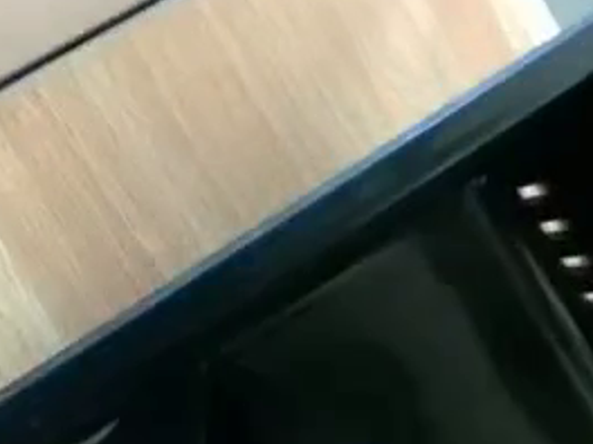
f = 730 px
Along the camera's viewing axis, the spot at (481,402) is 20.2cm out.
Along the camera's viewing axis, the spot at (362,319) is 18.9cm out.
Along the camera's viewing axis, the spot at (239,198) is 15.0cm out.
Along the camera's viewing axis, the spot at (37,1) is 18.8cm out.
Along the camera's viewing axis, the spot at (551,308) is 20.6cm out.
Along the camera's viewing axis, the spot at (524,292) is 20.5cm out.
